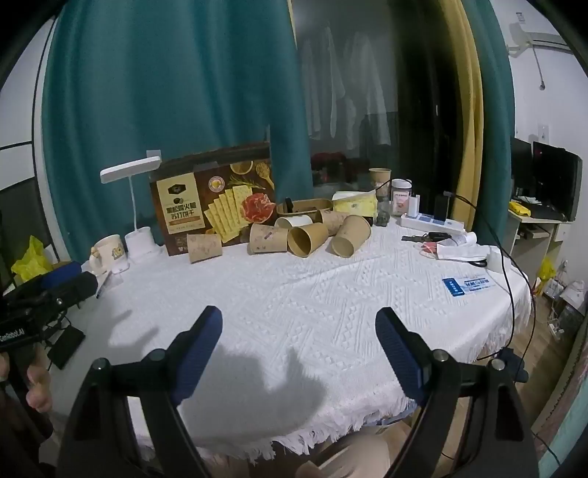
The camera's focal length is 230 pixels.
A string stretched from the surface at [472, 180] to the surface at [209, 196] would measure 41.8 inches.
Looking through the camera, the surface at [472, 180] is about 30.0 inches away.
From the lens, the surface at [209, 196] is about 21.4 inches away.
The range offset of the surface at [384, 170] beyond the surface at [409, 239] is 6.0 inches.
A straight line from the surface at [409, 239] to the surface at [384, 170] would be 11.1 inches long.
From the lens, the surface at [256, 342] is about 12.0 inches away.
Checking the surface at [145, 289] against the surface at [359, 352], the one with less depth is the surface at [359, 352].
